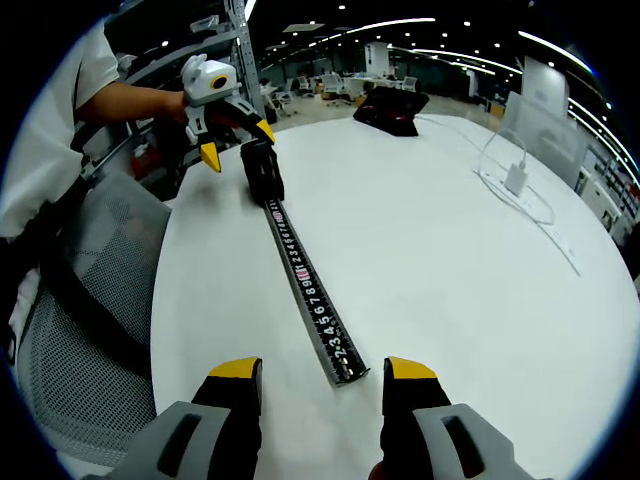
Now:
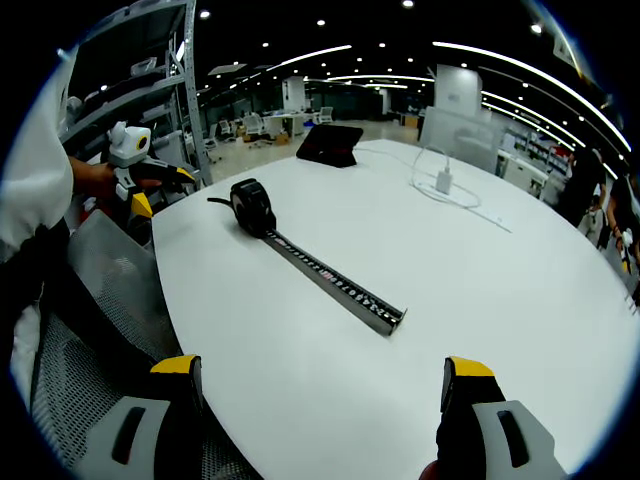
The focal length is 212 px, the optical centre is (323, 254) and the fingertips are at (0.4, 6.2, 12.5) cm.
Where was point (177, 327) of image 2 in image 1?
[155, 296]
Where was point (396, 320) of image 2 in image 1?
[354, 373]
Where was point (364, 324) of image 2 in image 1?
[317, 357]
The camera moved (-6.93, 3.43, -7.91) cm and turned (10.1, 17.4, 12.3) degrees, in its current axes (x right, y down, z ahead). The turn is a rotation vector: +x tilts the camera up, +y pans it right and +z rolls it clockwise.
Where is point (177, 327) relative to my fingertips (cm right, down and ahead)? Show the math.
Match in image 1: (155, 296)
Lens distortion: too large to triangulate
Depth: about 19.6 cm
Right of the camera: about -17.2 cm
Down from the camera: about 8.7 cm
Offset = (right, down, depth) - fingertips = (-17.2, 8.7, 19.6) - (0.4, 6.2, 12.5) = (-17.6, 2.5, 7.1) cm
Would the fingertips close on that exact spot? no
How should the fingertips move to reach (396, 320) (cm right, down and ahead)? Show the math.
Match in image 1: (354, 373)
Lens distortion: large, but it has little effect on this depth
Corrected for the turn = (354, 373) rotated by (-10.1, -17.4, -12.3) degrees = (321, 422)
Disparity in y = 422 - 320 = 102 px
Pixels from centre = 422 - 254 = 168 px
Depth = (focal length * move down - pixels from centre * move ahead) / disparity = (212 * 3.43 - 168 * (-7.91)) / 102 = (727.16 - (-1328.88)) / 102 = 2056.04 / 102 = 20.2 cm
Right of the camera: about 7.5 cm
Down from the camera: about 6.8 cm
Offset = (right, down, depth) - fingertips = (7.5, 6.8, 20.2) - (0.4, 6.2, 12.5) = (7.1, 0.6, 7.7) cm
Would the fingertips close on that exact spot? no
